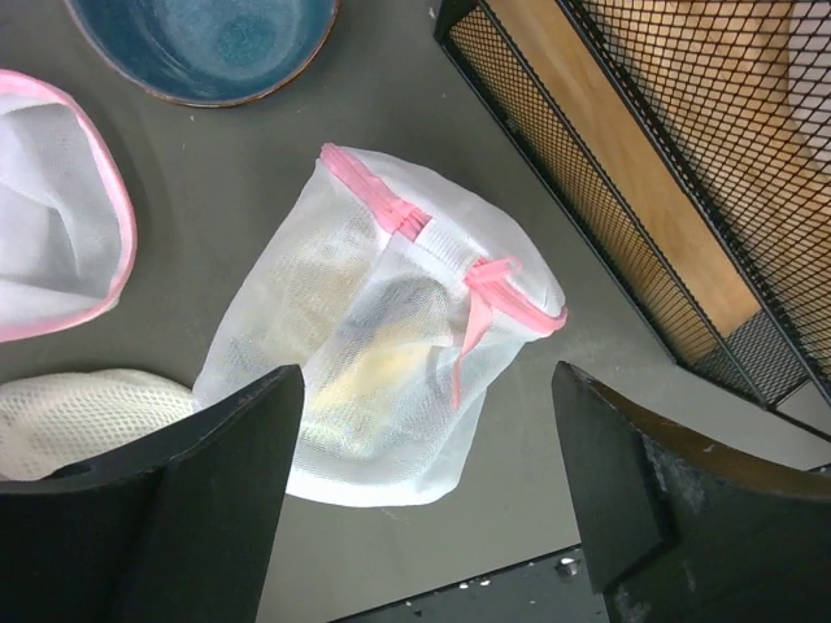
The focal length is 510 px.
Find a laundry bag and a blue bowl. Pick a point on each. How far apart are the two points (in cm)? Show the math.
Laundry bag: at (68, 226), depth ≈ 30.3 cm
Blue bowl: at (195, 52), depth ≈ 31.0 cm
Offset across the image ≈ 13.1 cm
Depth offset = 31.0 - 30.3 = 0.7 cm
Straight-line distance = √(offset across the image² + depth offset²) = √(13.1² + 0.7²) = 13.1 cm
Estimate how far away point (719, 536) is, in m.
0.064
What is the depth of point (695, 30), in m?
0.181
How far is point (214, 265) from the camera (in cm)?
33.9
